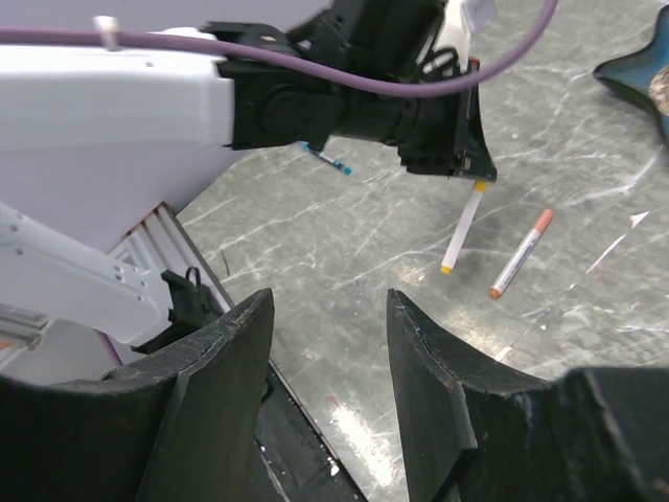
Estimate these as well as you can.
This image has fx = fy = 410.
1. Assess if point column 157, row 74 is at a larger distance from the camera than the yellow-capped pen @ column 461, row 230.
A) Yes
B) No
B
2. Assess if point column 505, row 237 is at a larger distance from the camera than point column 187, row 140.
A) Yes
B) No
A
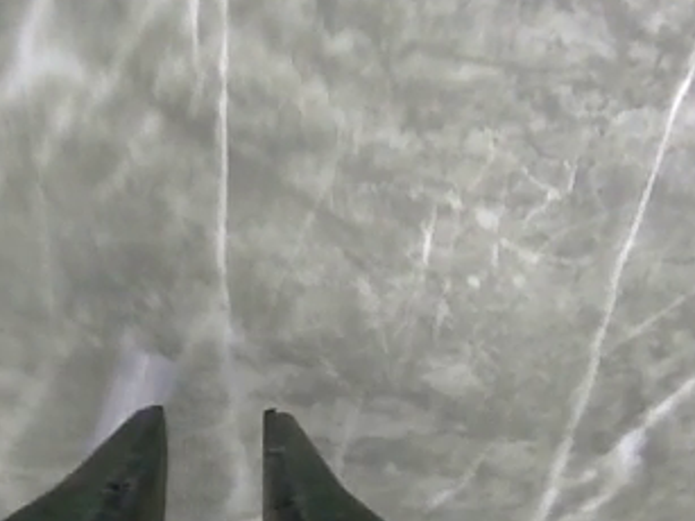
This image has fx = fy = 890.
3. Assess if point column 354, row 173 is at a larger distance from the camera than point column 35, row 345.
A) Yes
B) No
A
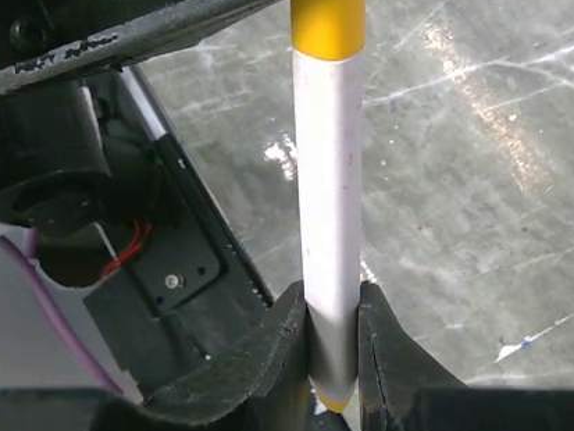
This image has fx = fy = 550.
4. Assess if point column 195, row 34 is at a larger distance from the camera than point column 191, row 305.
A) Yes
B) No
B
